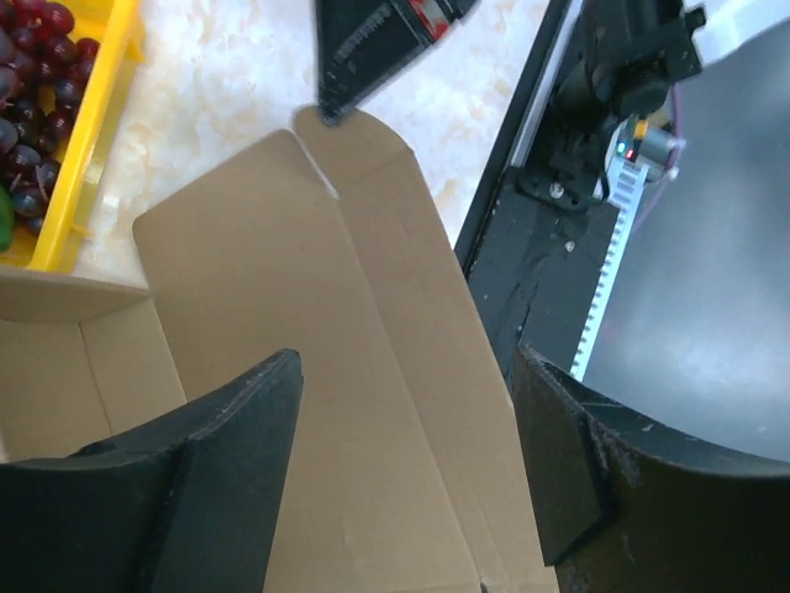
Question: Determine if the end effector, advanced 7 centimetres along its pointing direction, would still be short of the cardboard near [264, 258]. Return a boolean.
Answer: true

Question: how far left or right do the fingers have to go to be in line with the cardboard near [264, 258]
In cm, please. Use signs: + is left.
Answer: +8.7

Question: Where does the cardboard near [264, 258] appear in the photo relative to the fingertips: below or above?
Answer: above

